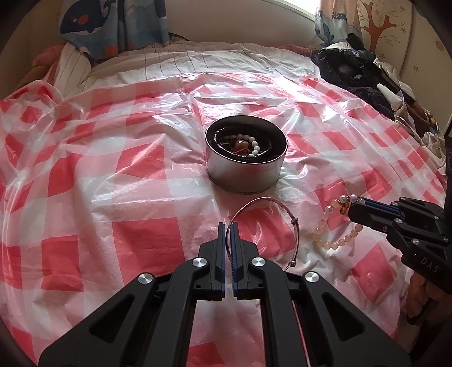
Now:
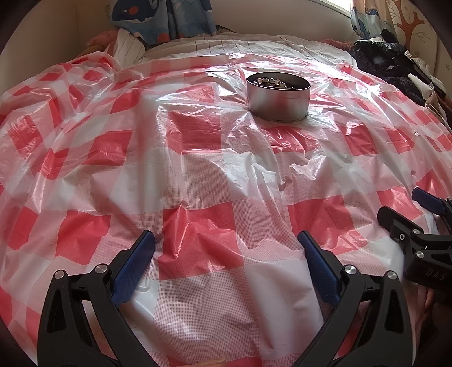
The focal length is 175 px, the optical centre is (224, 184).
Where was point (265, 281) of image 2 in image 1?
out of view
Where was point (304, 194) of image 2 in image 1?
hidden
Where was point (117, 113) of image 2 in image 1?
[55, 198]
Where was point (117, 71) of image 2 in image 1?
[57, 103]
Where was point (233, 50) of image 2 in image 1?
[186, 65]
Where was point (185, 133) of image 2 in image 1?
[140, 258]
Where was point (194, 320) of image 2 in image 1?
out of view
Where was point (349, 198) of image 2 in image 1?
hidden
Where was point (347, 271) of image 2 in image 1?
on the gripper
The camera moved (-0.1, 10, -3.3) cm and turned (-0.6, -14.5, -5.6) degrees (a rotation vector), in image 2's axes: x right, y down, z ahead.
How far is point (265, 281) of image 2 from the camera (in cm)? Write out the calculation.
Same point in image 1: out of view, so can't triangulate
Depth by eye ≈ 7.7 cm
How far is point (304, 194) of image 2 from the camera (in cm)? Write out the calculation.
Same point in image 1: hidden, so can't triangulate
Depth by eye ≈ 13.5 cm
